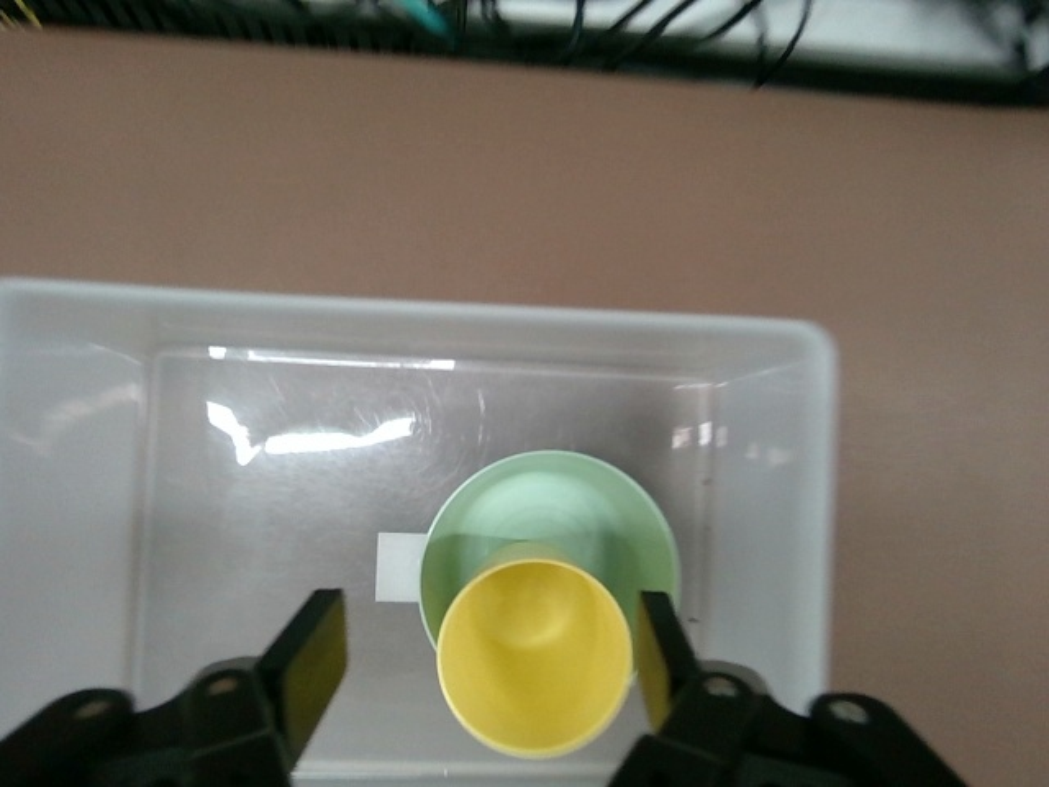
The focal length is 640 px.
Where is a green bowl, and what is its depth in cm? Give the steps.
Location: (566, 500)
Edges: (424, 550), (671, 534)
Size in pixels = sqrt((671 - 424)^2 + (550 - 534)^2) = 248 px
True size: about 12.3 cm
Depth = focal length * true size / size in pixels = 640 * 12.3 / 248 = 31.7 cm
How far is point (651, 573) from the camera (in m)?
0.321
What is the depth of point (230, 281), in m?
0.329
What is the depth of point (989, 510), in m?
0.356
